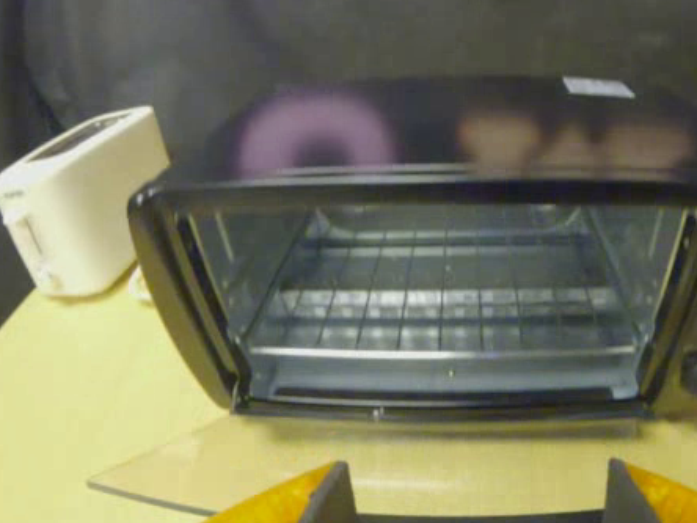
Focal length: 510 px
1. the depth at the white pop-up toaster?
0.482 m
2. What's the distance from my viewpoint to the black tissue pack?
Not visible
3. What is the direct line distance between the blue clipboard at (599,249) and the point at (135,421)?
Not in the image
